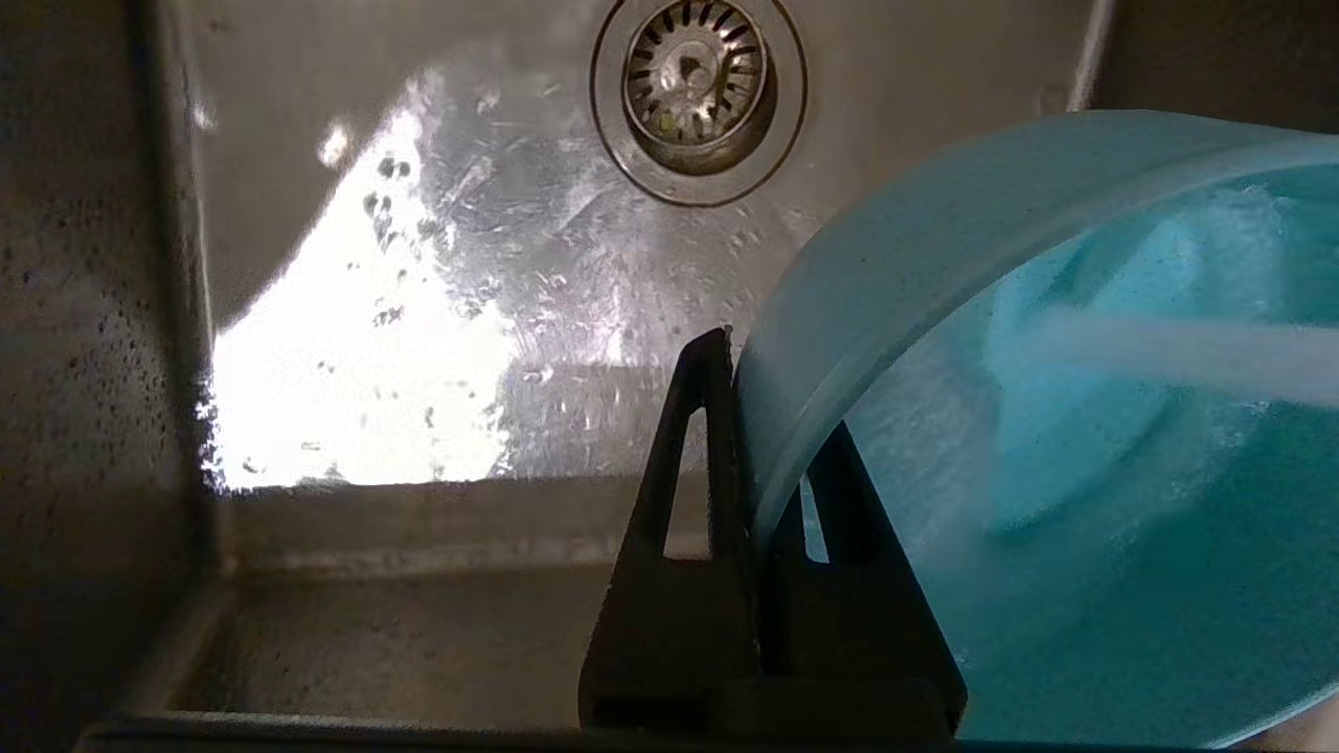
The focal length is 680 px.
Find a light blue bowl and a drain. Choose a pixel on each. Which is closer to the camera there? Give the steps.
Light blue bowl: pixel (1113, 500), depth: about 16.2 cm
Drain: pixel (699, 116), depth: about 34.4 cm
Compare the depths: 16.2 < 34.4
Closer to the camera: light blue bowl
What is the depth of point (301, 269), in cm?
31.5
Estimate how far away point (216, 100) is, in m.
0.283
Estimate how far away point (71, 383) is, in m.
0.228
